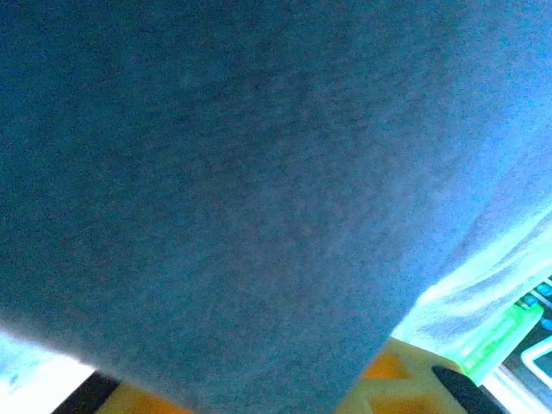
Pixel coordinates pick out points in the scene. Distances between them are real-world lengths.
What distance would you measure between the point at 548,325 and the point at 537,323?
18mm

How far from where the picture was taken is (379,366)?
0.230 ft

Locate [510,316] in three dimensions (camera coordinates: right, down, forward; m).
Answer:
(0.318, 0.150, 0.450)

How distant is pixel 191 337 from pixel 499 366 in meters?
0.780

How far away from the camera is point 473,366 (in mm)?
419

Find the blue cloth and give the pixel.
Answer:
(242, 191)

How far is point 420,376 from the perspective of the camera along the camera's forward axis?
2.36 inches

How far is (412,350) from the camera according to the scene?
69mm

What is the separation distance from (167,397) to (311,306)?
1.18 inches

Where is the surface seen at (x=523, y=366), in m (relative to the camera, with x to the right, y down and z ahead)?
(0.444, 0.285, 0.594)

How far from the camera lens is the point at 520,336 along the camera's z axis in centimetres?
43.3

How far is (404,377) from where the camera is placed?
0.208 ft

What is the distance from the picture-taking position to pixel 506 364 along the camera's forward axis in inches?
24.65

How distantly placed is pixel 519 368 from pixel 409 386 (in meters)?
0.739

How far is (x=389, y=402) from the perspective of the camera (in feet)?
0.190
